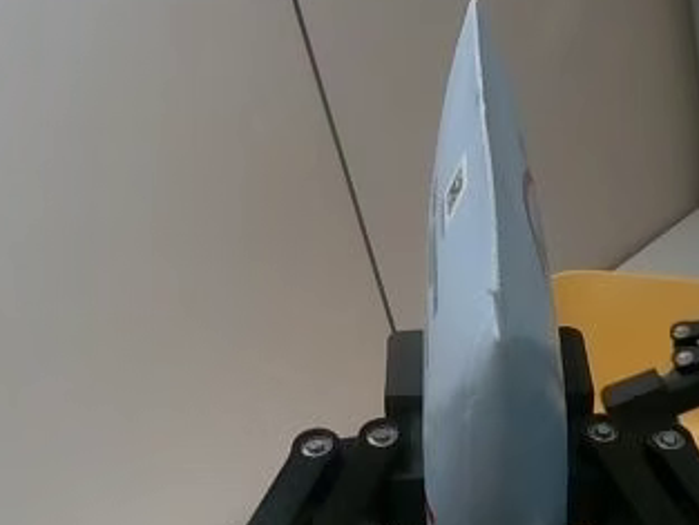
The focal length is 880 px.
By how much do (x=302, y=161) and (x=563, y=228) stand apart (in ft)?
1.056

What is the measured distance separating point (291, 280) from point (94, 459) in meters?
0.186

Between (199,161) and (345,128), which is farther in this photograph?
(345,128)

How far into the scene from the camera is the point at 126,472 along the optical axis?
0.589 meters

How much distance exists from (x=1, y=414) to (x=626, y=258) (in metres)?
0.654

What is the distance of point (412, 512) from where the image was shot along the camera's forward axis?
152 millimetres

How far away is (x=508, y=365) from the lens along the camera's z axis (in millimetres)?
122

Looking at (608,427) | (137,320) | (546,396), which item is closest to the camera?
(546,396)

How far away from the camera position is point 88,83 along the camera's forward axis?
1.779 feet

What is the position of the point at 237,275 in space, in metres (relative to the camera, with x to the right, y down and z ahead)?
(-0.077, 0.009, 0.634)

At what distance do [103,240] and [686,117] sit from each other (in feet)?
2.296

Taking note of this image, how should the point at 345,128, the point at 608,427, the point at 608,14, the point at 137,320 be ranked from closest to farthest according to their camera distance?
the point at 608,427, the point at 137,320, the point at 345,128, the point at 608,14

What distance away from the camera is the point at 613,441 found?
147 millimetres

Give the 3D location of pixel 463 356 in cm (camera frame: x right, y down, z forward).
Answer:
(1.7, 1.4, 12.7)

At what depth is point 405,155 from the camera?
725mm

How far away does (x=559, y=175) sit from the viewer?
33.25 inches

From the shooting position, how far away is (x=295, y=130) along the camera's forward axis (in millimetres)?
655

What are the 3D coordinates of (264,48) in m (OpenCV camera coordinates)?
(-0.057, -0.149, 0.621)

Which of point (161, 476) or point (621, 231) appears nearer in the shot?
point (161, 476)

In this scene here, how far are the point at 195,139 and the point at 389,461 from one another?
0.474 metres

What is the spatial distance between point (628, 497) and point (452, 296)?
43mm

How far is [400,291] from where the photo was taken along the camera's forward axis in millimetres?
745

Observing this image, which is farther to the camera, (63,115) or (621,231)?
(621,231)
